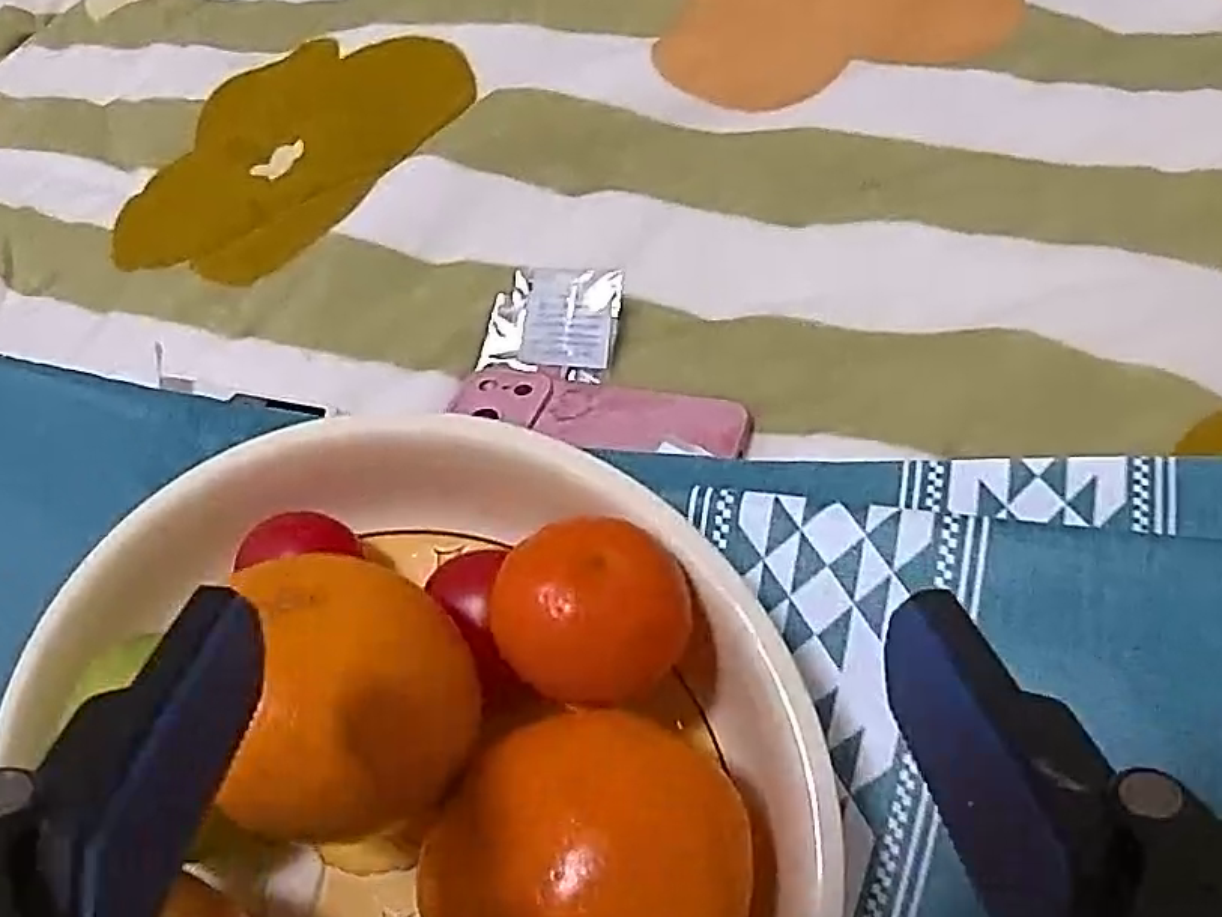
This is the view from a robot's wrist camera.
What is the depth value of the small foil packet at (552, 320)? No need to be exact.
49 centimetres

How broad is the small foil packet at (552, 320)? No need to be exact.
7 centimetres

